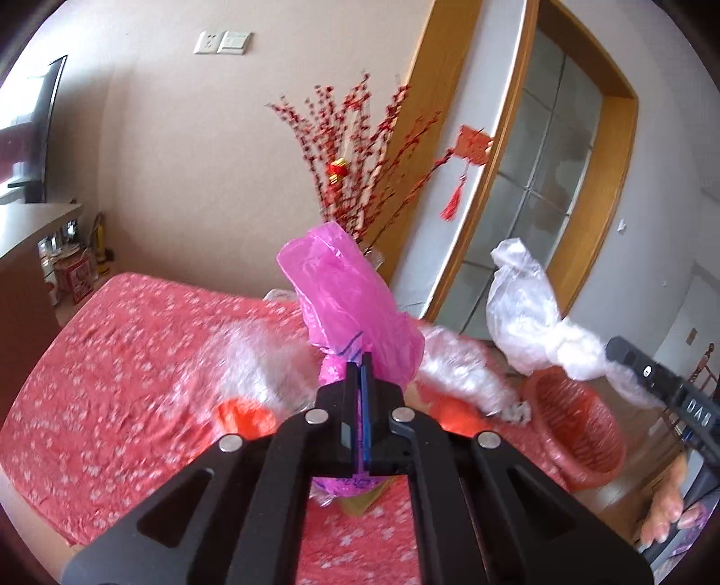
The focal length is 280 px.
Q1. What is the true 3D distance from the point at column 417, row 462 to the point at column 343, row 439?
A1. 22 mm

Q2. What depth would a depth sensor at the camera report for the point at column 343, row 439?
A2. 72 mm

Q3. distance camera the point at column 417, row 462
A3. 62 mm

